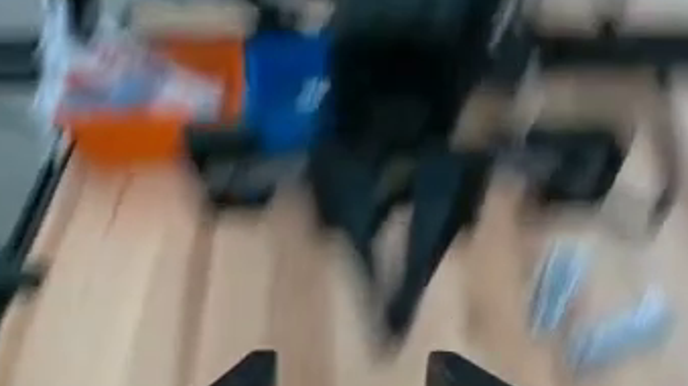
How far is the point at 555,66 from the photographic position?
66.6cm

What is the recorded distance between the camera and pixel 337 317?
441 millimetres

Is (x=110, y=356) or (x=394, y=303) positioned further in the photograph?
(x=110, y=356)

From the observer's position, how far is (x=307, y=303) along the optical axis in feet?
1.47

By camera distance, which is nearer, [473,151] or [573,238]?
[473,151]

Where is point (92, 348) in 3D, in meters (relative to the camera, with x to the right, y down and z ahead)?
(-0.167, 0.103, 0.418)

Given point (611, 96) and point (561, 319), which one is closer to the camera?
point (561, 319)

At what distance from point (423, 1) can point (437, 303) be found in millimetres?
249

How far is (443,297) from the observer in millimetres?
456

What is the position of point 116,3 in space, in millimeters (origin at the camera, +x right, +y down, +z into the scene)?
(-229, -190, 669)

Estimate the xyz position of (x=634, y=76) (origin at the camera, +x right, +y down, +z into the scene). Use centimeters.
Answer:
(26.9, -10.7, 65.2)

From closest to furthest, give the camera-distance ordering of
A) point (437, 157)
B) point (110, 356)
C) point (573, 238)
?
point (437, 157)
point (110, 356)
point (573, 238)

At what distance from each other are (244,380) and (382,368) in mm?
337

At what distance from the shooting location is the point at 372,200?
0.26 metres

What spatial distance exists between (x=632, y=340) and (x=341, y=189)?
0.27 meters

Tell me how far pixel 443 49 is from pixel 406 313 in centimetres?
10.3

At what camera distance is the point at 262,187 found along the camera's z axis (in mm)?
312

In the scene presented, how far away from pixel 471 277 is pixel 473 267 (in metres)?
0.01

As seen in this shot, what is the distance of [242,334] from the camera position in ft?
1.41

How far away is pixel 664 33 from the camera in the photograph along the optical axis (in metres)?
0.70

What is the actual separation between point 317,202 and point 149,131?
0.982 ft

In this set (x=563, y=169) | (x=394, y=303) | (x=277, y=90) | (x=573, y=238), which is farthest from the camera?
(x=277, y=90)

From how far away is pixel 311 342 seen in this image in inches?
16.78
